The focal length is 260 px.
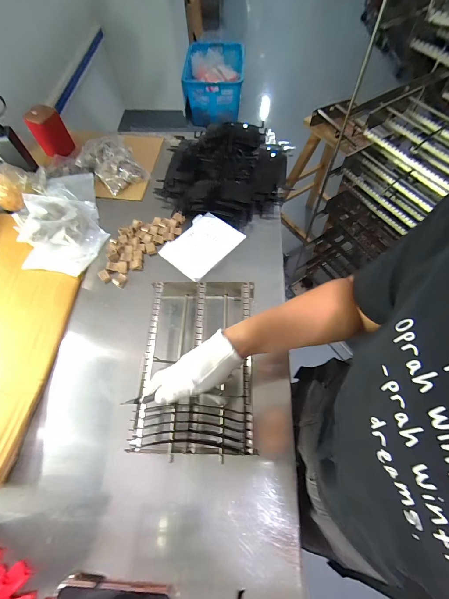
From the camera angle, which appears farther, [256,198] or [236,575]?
[256,198]

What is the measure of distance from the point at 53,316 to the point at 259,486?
0.523 m

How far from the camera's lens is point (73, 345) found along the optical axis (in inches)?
21.35

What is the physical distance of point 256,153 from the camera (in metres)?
0.754

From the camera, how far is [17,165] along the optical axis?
0.715 meters

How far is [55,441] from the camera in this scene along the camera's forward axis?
0.463 m

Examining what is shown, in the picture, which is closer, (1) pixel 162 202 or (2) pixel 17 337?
(2) pixel 17 337

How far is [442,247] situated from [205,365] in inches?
10.80

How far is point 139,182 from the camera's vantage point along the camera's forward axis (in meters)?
0.762

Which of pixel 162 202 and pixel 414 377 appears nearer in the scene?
pixel 414 377

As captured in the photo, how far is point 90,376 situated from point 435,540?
21.02 inches

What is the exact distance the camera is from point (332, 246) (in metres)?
1.267

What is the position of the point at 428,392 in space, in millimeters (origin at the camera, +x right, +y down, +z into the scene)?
(147, 67, 182)

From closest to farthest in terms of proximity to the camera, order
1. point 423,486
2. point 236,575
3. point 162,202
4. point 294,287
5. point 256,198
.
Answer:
point 423,486 < point 236,575 < point 256,198 < point 162,202 < point 294,287

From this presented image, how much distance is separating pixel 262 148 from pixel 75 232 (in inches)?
21.87

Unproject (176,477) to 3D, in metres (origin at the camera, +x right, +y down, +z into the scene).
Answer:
(-0.081, 0.300, 0.426)

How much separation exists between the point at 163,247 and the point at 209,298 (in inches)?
7.25

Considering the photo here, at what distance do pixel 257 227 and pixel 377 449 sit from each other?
0.568m

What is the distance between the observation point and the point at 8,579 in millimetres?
364

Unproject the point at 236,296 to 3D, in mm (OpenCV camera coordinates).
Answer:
(27, -7, 571)

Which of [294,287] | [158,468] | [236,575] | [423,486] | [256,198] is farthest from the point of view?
[294,287]

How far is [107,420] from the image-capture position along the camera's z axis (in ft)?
1.562

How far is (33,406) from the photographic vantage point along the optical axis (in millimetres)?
484
